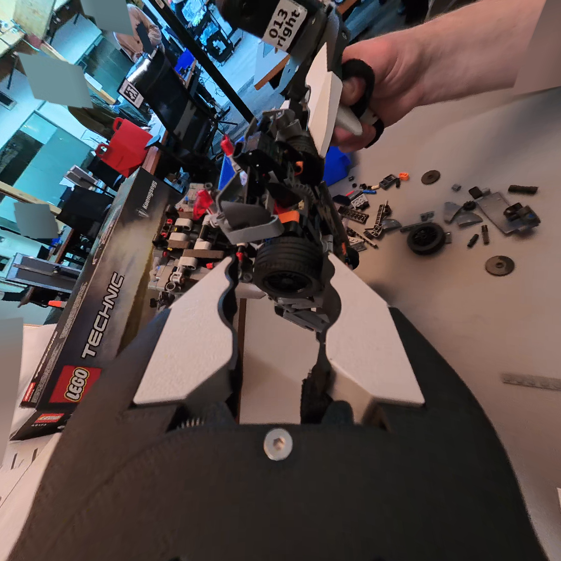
- viewer distance to the spare black wheel near (426, 239) (centimeters): 31
- farther from viewpoint the point at (108, 139) vs the point at (501, 114): point at (108, 139)
- the point at (1, 19) vs the point at (554, 415) nearer: point at (554, 415)
- the point at (327, 267) → the spare black wheel near (426, 239) length (centimeters): 26
- the point at (327, 267) z distance from camera (centimeters): 12
- the point at (128, 317) distance from viewpoint (centimeters): 34
- the point at (62, 278) depth (centimeters): 124
